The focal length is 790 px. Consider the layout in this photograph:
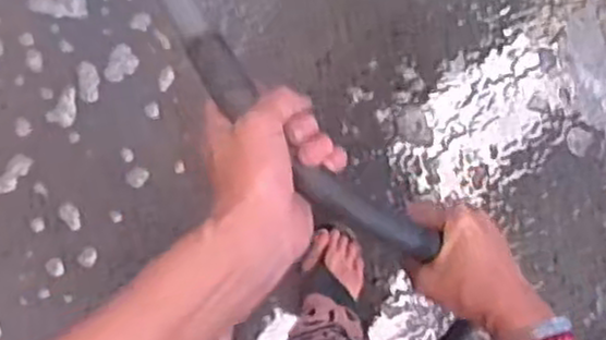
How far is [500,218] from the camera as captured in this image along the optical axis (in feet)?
4.479

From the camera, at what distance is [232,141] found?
46.6cm

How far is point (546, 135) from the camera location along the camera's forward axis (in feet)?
4.433

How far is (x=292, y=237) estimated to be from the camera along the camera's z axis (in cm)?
45.1

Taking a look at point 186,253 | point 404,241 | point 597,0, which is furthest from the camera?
point 597,0

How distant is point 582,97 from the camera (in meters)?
1.327

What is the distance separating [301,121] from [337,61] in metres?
0.894

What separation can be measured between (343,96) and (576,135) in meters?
0.416

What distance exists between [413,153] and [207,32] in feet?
2.913

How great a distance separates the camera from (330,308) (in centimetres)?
121.9

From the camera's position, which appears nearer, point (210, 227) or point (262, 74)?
point (210, 227)

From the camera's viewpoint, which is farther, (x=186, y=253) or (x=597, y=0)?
(x=597, y=0)

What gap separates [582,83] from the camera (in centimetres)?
132.8

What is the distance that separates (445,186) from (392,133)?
0.128 metres

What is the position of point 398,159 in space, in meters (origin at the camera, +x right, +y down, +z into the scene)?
(0.163, -0.017, 1.355)

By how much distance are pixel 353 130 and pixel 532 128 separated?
1.033 feet

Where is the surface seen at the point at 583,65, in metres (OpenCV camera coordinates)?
(0.496, -0.183, 1.339)

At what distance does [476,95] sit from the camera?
1.357 meters

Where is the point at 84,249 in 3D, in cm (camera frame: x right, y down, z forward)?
(-34.5, 12.4, 141.2)

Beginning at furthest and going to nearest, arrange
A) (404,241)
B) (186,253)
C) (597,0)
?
(597,0) > (404,241) > (186,253)

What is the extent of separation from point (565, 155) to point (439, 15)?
33.3 cm

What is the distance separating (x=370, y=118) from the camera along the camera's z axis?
135.9 cm

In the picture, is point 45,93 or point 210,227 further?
point 45,93
